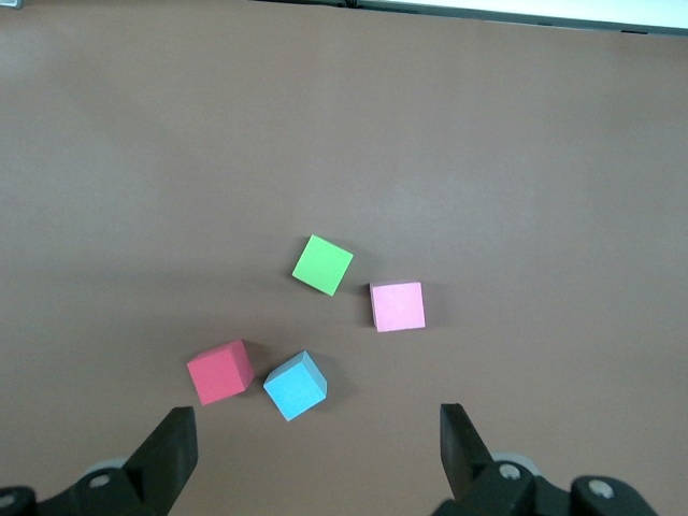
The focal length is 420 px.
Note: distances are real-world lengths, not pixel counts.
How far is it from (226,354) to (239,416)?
12.2 centimetres

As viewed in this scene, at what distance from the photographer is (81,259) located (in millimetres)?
596

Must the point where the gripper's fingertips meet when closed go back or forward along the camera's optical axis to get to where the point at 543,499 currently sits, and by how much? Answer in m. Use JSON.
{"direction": "back", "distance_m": 0.064}

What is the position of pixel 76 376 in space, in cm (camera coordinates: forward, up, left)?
(60.2, -17.1, 39.4)

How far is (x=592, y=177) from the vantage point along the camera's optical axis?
1.923 ft

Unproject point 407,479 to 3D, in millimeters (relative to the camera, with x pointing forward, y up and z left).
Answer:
(605, -323, -90)

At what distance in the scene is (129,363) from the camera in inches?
23.68

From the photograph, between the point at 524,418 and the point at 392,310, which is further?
the point at 524,418

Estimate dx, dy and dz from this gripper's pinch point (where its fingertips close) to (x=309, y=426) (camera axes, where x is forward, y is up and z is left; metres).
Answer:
(0.440, -0.183, 0.044)

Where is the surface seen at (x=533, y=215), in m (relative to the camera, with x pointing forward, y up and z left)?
(0.589, 0.063, -0.266)

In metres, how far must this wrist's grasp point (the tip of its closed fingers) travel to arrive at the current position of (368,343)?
0.44

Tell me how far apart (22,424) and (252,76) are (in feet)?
1.99

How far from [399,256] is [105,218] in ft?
1.39

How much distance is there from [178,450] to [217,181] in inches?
19.92

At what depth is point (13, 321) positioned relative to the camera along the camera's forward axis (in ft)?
1.97

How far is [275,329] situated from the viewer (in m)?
0.60

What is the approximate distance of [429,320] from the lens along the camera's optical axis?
0.60 meters

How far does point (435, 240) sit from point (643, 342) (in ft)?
1.10

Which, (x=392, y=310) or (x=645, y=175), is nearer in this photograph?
(x=392, y=310)

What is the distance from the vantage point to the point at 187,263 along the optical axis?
0.60 meters

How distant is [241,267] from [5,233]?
0.34 metres

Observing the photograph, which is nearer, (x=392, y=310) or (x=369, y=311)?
(x=392, y=310)

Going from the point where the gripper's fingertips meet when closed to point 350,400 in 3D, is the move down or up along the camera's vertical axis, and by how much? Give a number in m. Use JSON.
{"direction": "down", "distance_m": 0.144}

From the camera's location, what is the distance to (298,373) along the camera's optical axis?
0.54 m

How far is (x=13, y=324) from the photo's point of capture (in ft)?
1.97
